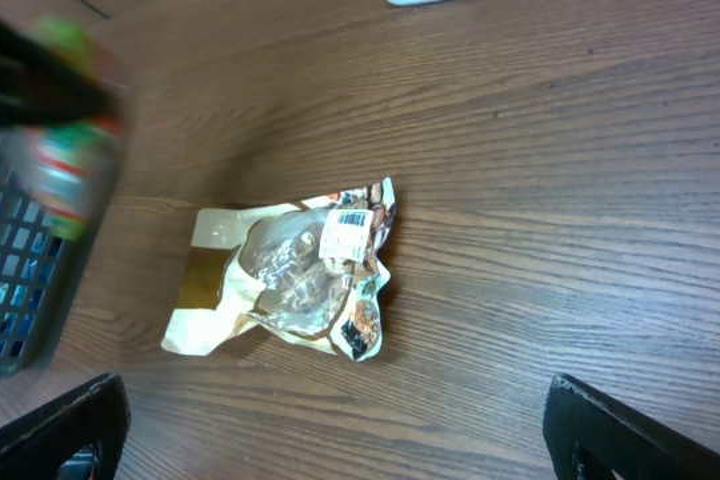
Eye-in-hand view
Tool tip moves 50 cm along its heading. Still short of the white barcode label near [344, 239] afterwards? (yes/no) No
